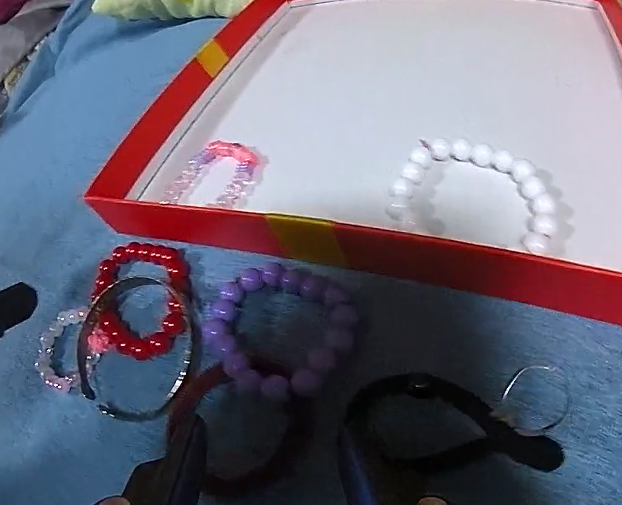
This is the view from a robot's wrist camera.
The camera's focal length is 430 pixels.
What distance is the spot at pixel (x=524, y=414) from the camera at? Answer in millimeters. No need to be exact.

About 114mm

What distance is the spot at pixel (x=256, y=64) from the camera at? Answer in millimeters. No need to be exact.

About 283mm

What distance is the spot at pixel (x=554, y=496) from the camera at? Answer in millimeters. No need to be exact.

About 97mm

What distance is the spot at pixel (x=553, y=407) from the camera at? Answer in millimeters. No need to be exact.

About 112mm

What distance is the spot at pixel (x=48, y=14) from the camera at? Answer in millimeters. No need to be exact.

About 582mm

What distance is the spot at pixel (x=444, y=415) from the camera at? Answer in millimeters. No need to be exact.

About 122mm

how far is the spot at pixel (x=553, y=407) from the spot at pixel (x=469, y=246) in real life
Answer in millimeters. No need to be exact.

About 56mm

